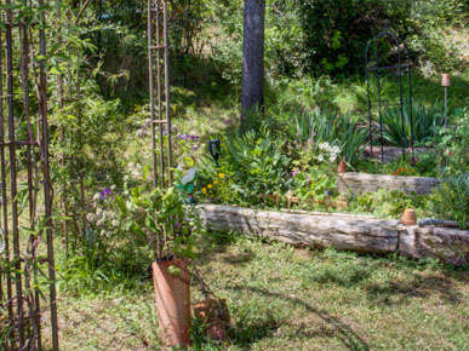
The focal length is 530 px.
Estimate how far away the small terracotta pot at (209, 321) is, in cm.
276.8
